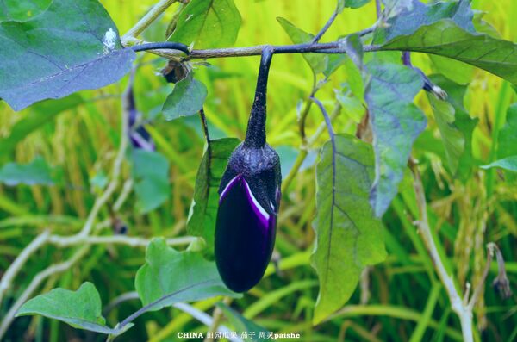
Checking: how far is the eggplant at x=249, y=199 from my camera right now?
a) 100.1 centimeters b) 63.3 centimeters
b
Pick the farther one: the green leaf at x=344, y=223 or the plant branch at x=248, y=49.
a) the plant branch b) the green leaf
b
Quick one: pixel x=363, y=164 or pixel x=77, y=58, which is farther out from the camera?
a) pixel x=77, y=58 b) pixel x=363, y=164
b
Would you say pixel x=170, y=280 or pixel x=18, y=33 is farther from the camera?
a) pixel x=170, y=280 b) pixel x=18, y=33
a
